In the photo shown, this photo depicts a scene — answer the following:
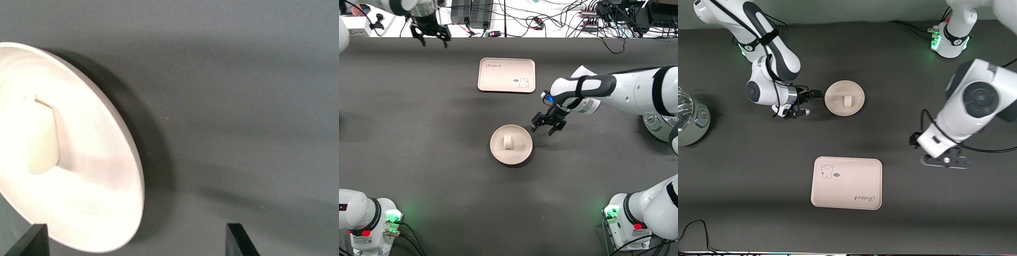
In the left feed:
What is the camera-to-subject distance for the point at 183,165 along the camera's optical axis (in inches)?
8.77

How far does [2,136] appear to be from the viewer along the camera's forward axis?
0.28m

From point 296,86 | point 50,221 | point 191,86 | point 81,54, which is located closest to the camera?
point 296,86

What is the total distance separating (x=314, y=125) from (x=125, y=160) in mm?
131

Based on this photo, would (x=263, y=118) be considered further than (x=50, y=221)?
No

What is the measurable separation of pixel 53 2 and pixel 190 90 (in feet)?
0.38

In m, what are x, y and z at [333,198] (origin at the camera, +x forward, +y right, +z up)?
(0.187, 0.099, -0.042)

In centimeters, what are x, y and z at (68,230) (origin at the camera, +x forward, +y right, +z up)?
(29.1, -9.9, -10.1)

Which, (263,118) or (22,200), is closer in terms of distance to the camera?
(263,118)

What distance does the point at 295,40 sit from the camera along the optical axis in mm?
159

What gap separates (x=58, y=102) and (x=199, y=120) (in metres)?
0.12

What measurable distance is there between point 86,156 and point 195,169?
0.10 meters

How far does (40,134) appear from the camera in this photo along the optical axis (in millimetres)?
255

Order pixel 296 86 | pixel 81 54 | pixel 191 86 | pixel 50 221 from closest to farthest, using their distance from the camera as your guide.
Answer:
pixel 296 86
pixel 191 86
pixel 81 54
pixel 50 221

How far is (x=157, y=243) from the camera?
0.27 metres

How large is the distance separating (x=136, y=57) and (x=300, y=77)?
0.330 feet

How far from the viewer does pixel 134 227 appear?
23.8cm

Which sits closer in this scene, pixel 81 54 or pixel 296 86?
pixel 296 86

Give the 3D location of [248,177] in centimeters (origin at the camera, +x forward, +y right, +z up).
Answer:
(20.5, 5.3, -3.3)

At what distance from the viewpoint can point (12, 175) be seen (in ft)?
0.98

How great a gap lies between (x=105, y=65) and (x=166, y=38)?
0.05 metres

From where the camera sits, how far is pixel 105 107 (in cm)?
19.5

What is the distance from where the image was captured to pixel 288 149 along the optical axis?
0.608ft
